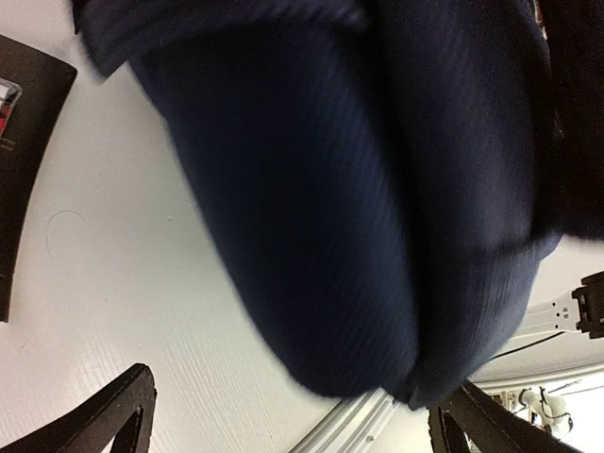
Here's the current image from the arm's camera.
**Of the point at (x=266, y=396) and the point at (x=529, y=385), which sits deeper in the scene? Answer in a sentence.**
Comparing how far the point at (x=266, y=396) and the point at (x=529, y=385) are from the camera, the farther is the point at (x=529, y=385).

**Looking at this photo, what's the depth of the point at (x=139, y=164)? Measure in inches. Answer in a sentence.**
Looking through the camera, the point at (x=139, y=164) is about 10.7 inches away.

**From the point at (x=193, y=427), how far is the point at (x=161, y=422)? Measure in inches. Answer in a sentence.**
distance from the point at (x=193, y=427) to the point at (x=161, y=422) is roughly 1.3 inches

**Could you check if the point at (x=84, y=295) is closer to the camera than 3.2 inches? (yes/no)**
no

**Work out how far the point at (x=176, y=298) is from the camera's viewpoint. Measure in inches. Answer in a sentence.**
From the lens, the point at (x=176, y=298) is about 10.4 inches away.

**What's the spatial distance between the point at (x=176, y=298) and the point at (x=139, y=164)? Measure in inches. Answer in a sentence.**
In the real scene, the point at (x=176, y=298) and the point at (x=139, y=164) are separated by 5.0 inches, point to point.

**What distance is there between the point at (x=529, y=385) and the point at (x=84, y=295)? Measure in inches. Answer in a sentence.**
Measured in 3D, the distance from the point at (x=529, y=385) to the point at (x=84, y=295) is 37.2 inches.

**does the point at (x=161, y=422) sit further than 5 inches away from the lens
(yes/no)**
yes

